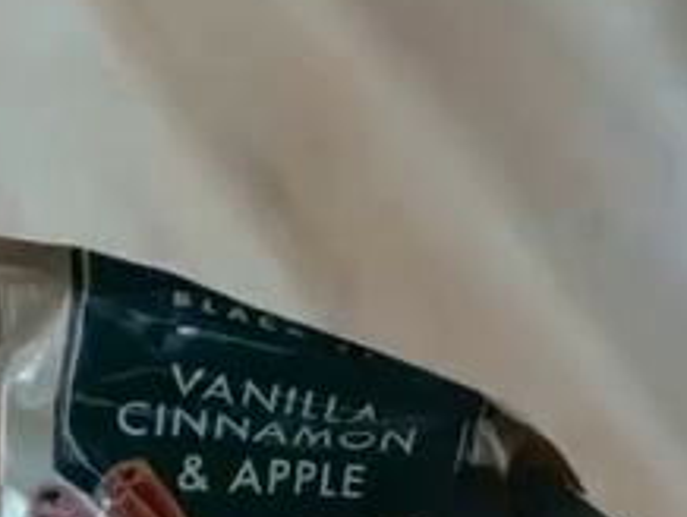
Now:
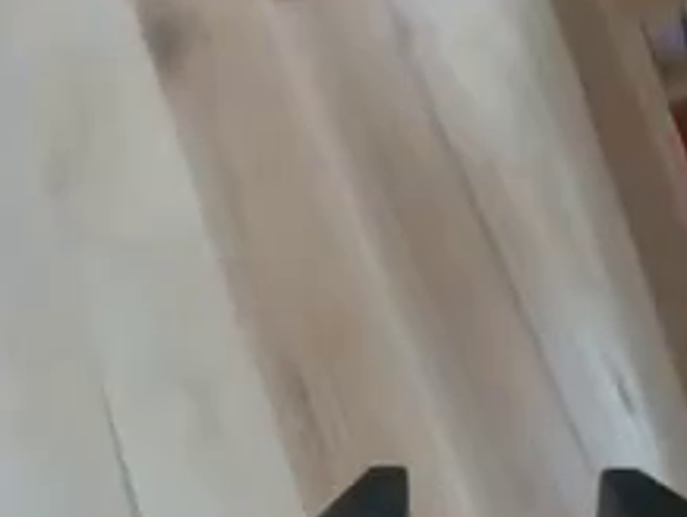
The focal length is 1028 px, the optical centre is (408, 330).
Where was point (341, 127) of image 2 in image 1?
out of view
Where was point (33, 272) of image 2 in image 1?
out of view
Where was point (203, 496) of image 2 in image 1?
hidden
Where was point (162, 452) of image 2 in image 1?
hidden
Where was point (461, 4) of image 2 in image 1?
out of view
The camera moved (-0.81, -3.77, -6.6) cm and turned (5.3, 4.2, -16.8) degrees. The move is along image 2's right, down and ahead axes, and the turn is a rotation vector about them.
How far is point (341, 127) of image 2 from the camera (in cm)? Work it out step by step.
In image 1: out of view, so can't triangulate
Estimated depth ≈ 31.2 cm
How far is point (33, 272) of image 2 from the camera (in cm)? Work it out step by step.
In image 1: out of view, so can't triangulate
Estimated depth ≈ 30.8 cm
